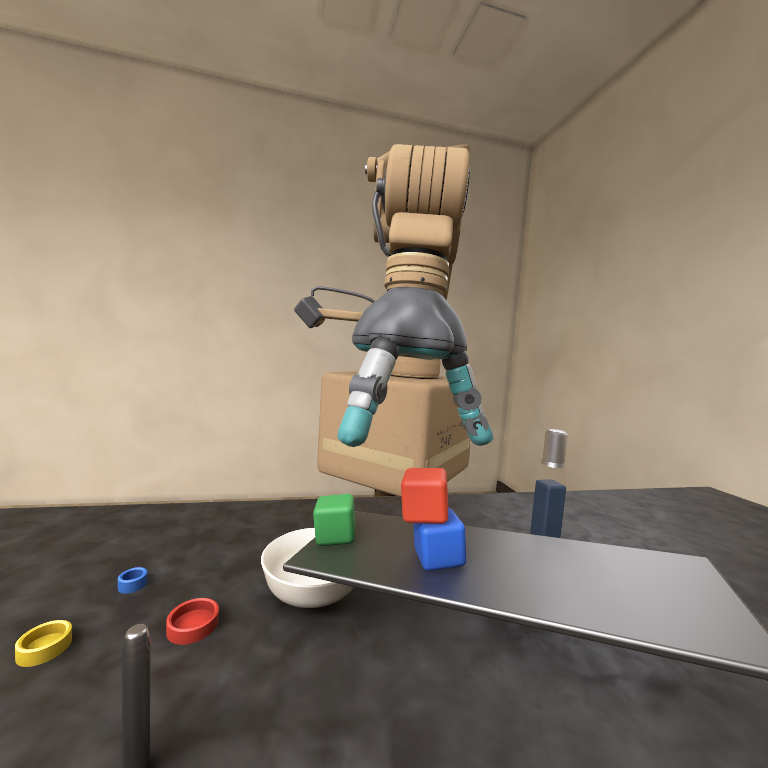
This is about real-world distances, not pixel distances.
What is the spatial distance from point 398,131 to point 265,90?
34.81 inches

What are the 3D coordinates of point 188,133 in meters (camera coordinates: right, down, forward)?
(-1.200, -1.538, 2.192)

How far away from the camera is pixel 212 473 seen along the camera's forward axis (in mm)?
2433

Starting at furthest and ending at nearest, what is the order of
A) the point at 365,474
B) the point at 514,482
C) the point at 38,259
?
the point at 514,482 → the point at 38,259 → the point at 365,474

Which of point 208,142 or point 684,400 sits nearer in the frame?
point 684,400

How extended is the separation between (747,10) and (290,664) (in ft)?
8.331

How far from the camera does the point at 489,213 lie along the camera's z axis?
105.84 inches

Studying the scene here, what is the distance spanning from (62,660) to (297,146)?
8.910 feet

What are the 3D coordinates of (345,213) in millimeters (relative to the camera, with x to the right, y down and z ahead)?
(-264, -1171, 2452)

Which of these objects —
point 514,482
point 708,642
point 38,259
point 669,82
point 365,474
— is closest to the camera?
point 708,642

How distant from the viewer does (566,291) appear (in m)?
2.297

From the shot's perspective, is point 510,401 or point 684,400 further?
point 510,401

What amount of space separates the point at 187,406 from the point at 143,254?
0.978 metres

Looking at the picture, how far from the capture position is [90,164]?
82.54 inches

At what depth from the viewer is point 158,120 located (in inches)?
84.65

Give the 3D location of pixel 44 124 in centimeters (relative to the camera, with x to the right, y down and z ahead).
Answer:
(-192.8, -147.4, 202.8)

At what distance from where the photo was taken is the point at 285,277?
2407mm

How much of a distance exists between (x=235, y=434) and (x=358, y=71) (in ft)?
7.745

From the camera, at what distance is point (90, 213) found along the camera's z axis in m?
2.122

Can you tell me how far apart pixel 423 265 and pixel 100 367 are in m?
2.617

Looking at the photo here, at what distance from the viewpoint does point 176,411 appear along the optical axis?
234.1cm

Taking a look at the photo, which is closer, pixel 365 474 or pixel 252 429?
pixel 365 474

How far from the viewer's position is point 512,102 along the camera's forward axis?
2.250 metres
